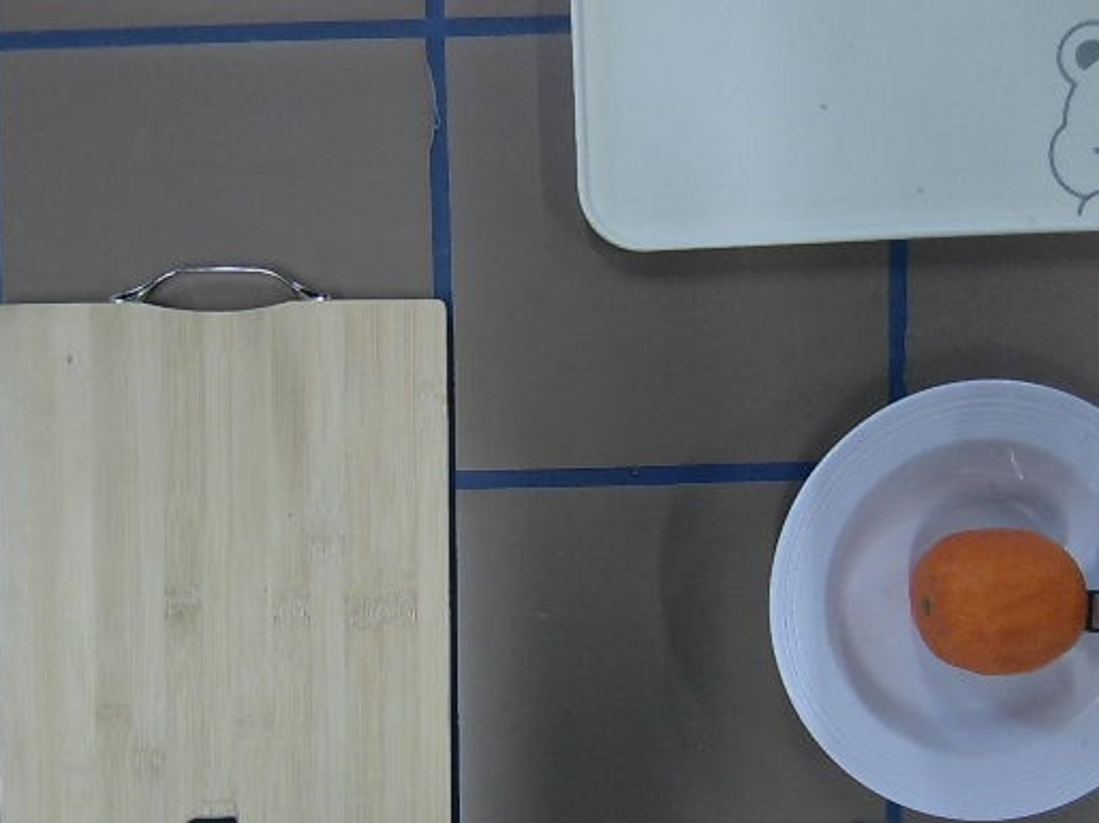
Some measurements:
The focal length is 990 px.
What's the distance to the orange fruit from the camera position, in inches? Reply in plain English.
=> 18.2 inches from the camera.
